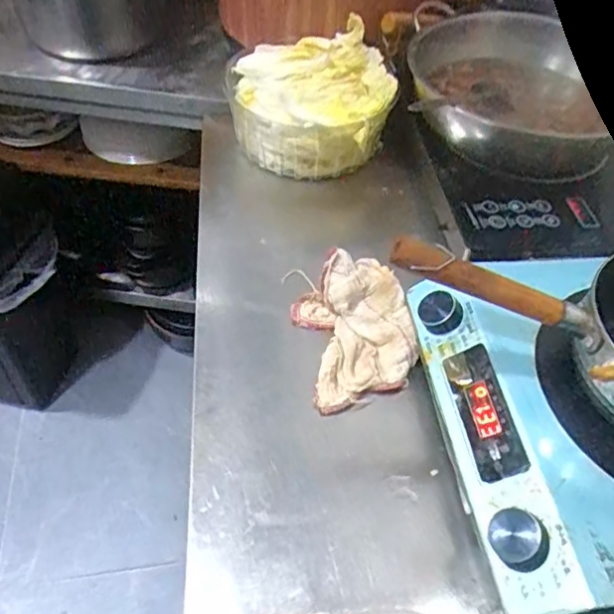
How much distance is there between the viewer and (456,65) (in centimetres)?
81.3

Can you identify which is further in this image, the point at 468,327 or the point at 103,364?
the point at 103,364

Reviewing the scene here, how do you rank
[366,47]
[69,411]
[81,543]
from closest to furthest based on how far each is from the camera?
[366,47] < [81,543] < [69,411]

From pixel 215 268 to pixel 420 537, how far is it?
388 mm

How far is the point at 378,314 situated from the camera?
0.612m

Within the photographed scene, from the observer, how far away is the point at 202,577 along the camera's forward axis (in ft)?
1.520

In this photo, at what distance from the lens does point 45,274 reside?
1.278m

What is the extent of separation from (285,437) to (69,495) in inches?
42.98

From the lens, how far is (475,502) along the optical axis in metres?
0.469

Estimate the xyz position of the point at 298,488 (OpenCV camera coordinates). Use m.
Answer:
(-0.007, 0.157, 0.509)

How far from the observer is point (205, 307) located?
25.90 inches

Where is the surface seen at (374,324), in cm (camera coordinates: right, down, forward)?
(6.9, 1.8, 60.9)

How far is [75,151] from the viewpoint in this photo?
4.383 ft

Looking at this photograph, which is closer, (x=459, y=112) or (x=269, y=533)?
(x=269, y=533)

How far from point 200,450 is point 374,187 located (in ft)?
1.399

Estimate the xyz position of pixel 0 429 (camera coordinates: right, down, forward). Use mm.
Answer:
(-795, 319, 1520)

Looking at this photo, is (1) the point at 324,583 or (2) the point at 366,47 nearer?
(1) the point at 324,583

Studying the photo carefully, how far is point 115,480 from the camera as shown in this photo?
1411 millimetres

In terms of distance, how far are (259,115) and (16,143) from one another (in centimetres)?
99.1

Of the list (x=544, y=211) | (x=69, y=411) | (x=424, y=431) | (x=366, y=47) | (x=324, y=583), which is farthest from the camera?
(x=69, y=411)

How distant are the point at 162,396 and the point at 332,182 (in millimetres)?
952

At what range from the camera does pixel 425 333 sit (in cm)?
58.5

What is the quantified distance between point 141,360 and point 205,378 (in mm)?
1079
